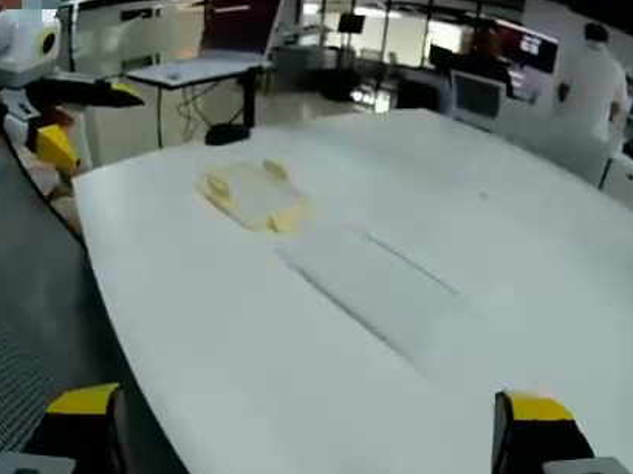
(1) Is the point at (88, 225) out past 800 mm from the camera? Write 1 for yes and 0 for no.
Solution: 0
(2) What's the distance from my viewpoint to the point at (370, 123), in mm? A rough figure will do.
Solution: 865 mm from the camera.
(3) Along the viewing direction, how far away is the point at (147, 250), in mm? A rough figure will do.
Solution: 337 mm or so.
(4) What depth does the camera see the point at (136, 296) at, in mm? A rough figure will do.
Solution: Roughly 278 mm.
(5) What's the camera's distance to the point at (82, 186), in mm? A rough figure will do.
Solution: It's 461 mm away.
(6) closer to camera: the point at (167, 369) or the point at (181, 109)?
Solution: The point at (167, 369), I think.
